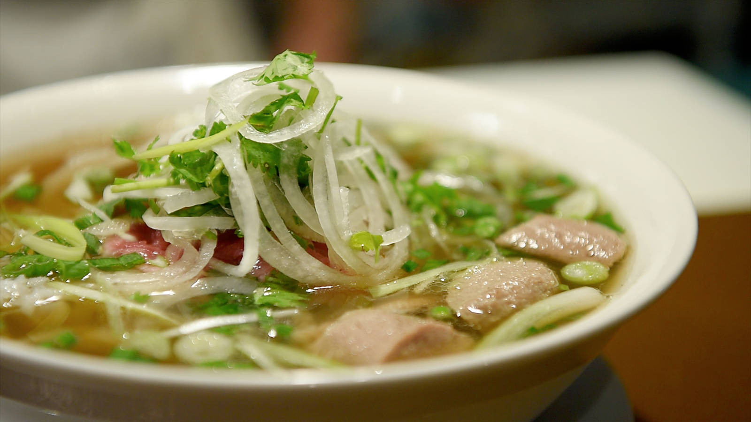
Question: Estimate depth: the sliced white onion located at (241, 207).
(a) 0.240 metres
(b) 0.431 metres
Answer: a

Question: What's the distance to pixel (190, 290) from the camera position?
(a) 0.243 metres
(b) 0.493 metres
(c) 0.998 metres
Answer: a

Question: Could you estimate how far the chopped green onion located at (57, 229) is from the camera?
(a) 0.026 metres
(b) 0.258 metres
(c) 0.056 metres
(d) 0.120 metres
Answer: b

Question: Compared with pixel (570, 187), is pixel (324, 232) farther from the camera?
(a) No
(b) Yes
Answer: a

Question: How far does the cilantro leaf located at (287, 67) lie from the point of view of this shot?
(a) 0.975 metres
(b) 0.491 metres
(c) 0.124 metres
(d) 0.247 metres
Answer: d

Question: the depth at the cilantro stem located at (191, 143)?
(a) 0.137 metres
(b) 0.243 metres
Answer: b

Question: Would you say pixel (310, 222) sits under 0.3 metres away from the camera?
(a) Yes
(b) No
Answer: a

Question: How much is the distance from the chopped green onion located at (57, 229) to the sliced white onion located at (241, 207)?
(a) 0.027 metres
(b) 0.056 metres
(c) 0.013 metres
(d) 0.117 metres
Answer: b

